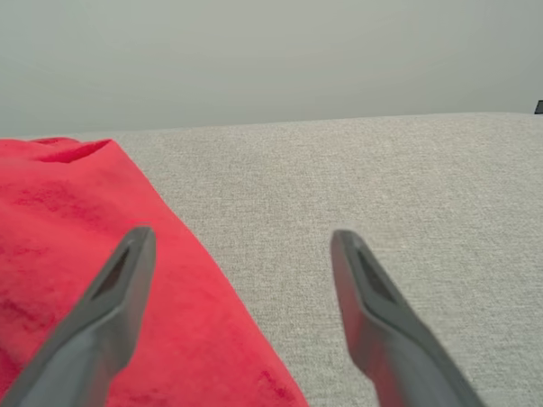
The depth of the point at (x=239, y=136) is four hundred three millimetres.
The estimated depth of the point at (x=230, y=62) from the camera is five hundred eighty-nine millimetres.
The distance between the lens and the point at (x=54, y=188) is one hundred forty-nine millimetres.
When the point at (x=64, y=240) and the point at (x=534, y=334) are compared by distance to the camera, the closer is the point at (x=64, y=240).
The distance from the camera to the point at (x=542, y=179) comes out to three hundred thirty-four millimetres.
